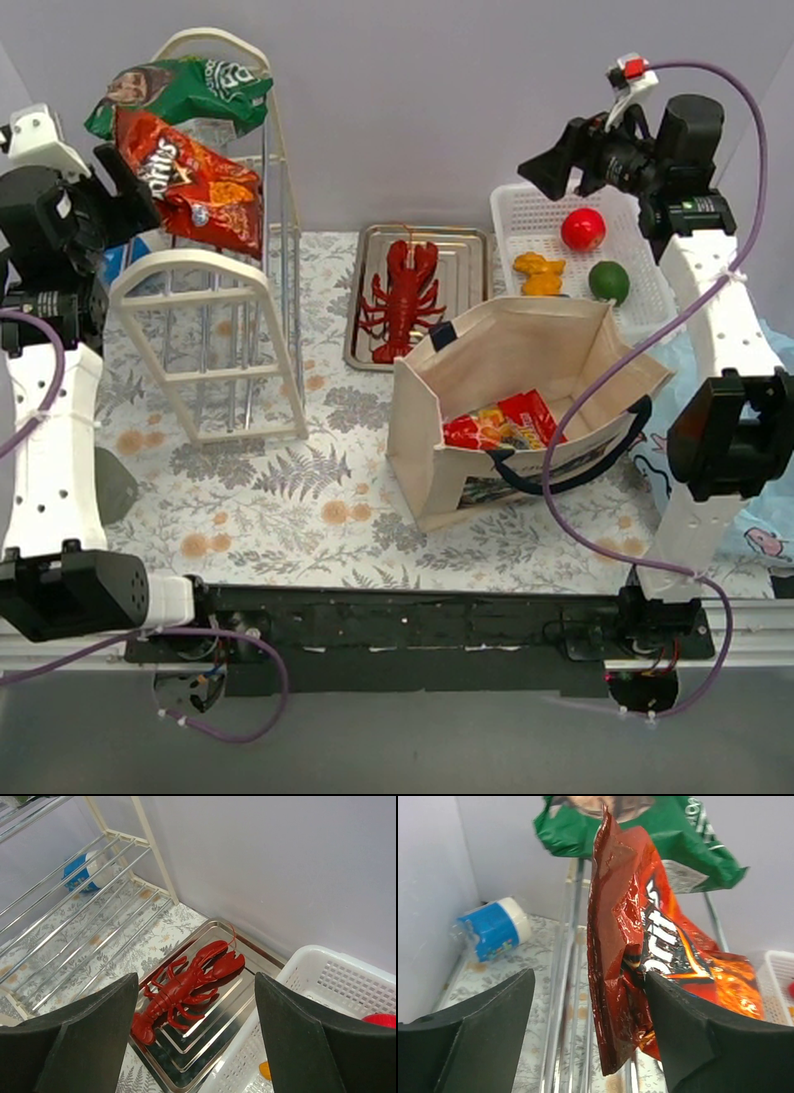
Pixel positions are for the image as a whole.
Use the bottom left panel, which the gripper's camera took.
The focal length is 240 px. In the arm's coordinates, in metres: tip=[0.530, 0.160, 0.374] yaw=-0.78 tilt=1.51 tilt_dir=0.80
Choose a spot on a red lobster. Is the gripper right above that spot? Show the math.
Red lobster: at (185, 987)
Where the gripper would land: (230, 1062)
Offset right in the picture ~ -0.084 m
Offset up in the picture ~ 0.155 m
Picture right, in the arm's axes = (cos(yaw), sin(yaw)) = (cos(-0.78), sin(-0.78)) = (0.711, -0.703)
Picture up, in the arm's axes = (-sin(yaw), cos(yaw)) = (0.703, 0.711)
Move = offset right * picture right + offset up * picture up = -0.084 * (0.711, -0.703) + 0.155 * (0.703, 0.711) = (0.049, 0.169) m
Goal = tip + move = (0.530, 0.160) + (0.049, 0.169) = (0.579, 0.329) m
Length of the move = sqrt(0.049**2 + 0.169**2) = 0.176 m
Lined up (within 0.02 m)? 0.176 >= 0.02, so no
